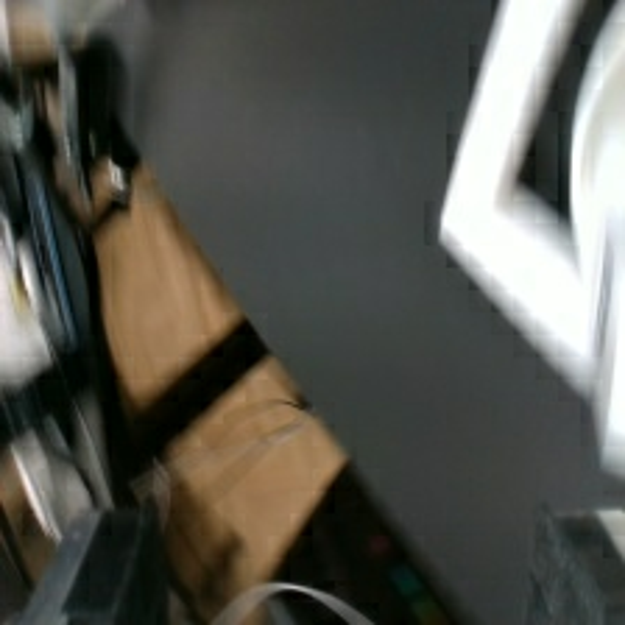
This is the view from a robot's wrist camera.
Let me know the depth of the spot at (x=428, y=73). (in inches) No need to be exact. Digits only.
10
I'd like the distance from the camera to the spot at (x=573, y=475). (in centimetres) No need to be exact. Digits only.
24
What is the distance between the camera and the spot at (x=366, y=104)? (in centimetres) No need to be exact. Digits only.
29
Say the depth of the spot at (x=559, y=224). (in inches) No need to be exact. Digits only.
9
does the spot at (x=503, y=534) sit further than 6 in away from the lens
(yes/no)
Yes.
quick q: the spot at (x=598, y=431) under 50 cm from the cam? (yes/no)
Yes.
